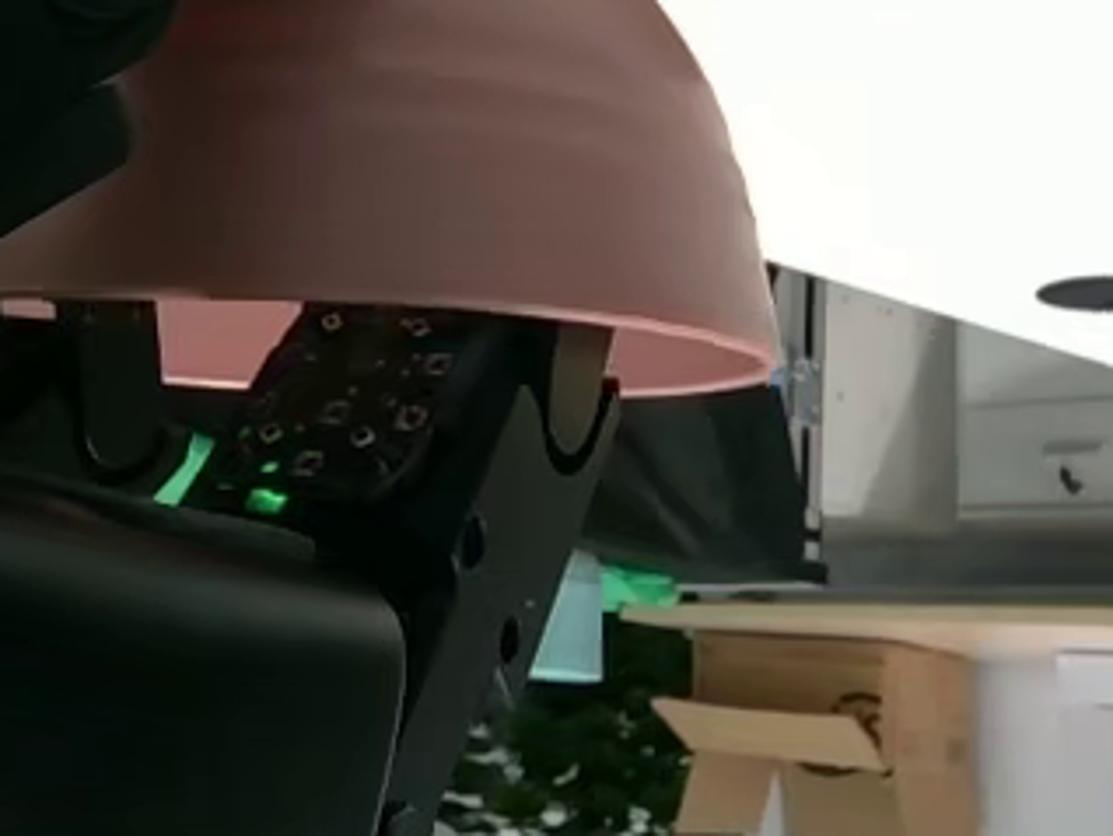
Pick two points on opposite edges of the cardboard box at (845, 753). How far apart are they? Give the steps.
Actual size ≈ 39.1 cm
Opposite edges: (688, 745), (975, 761)
Apparent size = √((975 − 688)² + (761 − 745)²) = 287 px
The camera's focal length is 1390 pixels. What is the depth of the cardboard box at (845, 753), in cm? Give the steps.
Distance = focal length × actual size / apparent size = 1390 × 39.1 / 287 = 189.4 cm
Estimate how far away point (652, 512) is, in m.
0.990
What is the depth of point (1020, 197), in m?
0.545
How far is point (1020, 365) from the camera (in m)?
1.780
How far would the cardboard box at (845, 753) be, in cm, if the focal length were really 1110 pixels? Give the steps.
Distance = focal length × actual size / apparent size = 1110 × 39.1 / 287 = 151.2 cm
